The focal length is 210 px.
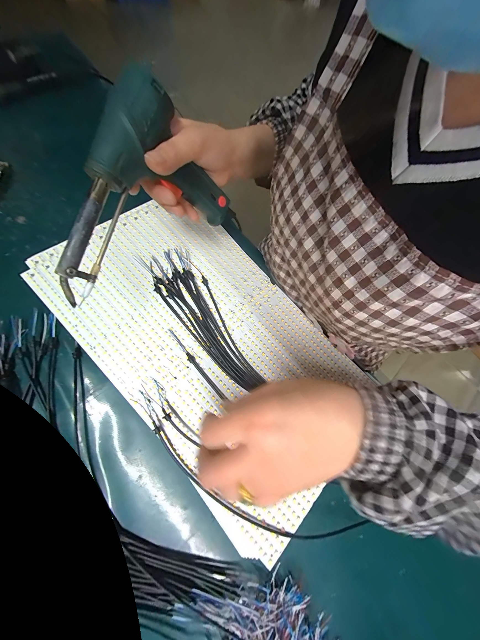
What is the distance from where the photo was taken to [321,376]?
0.896 feet

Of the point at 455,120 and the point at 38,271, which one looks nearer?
the point at 455,120

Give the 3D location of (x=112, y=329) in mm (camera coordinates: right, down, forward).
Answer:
(-153, 11, 249)

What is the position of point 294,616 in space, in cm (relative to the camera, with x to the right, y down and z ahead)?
(5.4, 29.5, 20.7)

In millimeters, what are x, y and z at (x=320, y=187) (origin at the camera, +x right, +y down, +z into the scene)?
(67, -111, 175)

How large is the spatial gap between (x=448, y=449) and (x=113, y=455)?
1.005 ft

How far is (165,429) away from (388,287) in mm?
250

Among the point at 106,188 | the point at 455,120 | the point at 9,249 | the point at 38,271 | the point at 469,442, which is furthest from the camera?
the point at 9,249

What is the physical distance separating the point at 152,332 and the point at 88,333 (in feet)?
0.231

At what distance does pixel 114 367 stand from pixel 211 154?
0.250m

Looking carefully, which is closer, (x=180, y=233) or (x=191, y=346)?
(x=191, y=346)

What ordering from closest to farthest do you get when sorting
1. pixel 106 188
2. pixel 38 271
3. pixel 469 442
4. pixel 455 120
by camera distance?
pixel 455 120 → pixel 469 442 → pixel 106 188 → pixel 38 271

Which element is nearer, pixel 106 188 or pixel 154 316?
pixel 106 188

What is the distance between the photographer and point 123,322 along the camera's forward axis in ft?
0.832

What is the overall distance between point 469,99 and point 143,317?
30.4cm

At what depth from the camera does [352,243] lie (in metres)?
0.166

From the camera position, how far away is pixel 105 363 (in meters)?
0.236

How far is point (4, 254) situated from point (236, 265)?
1.025 feet

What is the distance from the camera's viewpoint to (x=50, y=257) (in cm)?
26.3

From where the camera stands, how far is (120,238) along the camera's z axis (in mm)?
286

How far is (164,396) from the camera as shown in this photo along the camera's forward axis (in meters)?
0.237

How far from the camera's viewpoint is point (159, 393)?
0.236 meters

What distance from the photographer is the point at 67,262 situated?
167mm
